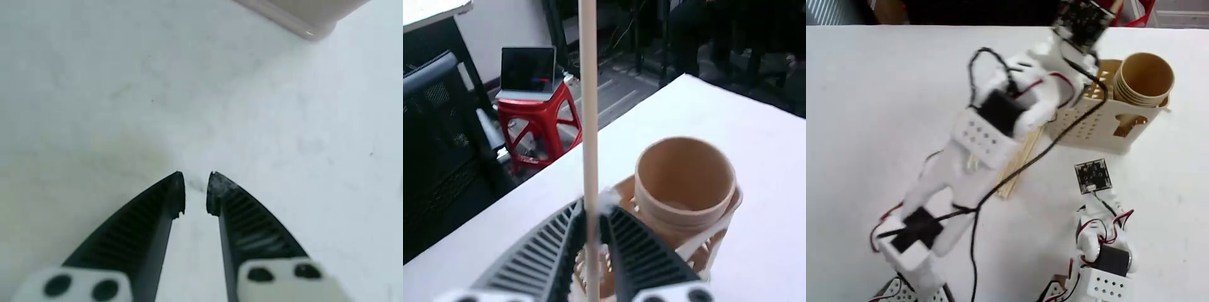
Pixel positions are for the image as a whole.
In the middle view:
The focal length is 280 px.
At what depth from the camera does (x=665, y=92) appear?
0.61 m

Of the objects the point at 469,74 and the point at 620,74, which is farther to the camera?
the point at 620,74

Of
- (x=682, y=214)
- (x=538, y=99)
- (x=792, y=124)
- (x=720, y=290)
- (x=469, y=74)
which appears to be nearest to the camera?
(x=682, y=214)

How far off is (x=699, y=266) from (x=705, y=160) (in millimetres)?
98

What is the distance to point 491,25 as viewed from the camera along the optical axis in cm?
185.8

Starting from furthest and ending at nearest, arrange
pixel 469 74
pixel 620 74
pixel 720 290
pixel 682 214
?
pixel 620 74 → pixel 469 74 → pixel 720 290 → pixel 682 214

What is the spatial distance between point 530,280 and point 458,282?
351 mm

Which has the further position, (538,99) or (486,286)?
(538,99)

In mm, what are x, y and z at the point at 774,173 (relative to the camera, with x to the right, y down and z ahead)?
(254, 32, 427)

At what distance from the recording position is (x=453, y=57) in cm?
40.3

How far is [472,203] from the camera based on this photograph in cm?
67.9

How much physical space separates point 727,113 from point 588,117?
0.49m

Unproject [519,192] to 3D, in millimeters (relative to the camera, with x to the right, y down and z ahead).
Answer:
(-137, 65, 458)

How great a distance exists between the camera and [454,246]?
1.312 feet

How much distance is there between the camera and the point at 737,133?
49.7 centimetres

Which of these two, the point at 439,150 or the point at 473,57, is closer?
the point at 439,150

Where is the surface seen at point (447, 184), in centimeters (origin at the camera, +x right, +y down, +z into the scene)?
(-33.2, 7.0, 60.3)

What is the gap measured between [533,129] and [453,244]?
45.25 inches

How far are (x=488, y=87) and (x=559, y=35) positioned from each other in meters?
0.62

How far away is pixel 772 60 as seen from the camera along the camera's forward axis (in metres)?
2.02

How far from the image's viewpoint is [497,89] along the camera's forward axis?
207.4 cm

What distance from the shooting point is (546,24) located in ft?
6.85

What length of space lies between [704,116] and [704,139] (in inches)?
2.46
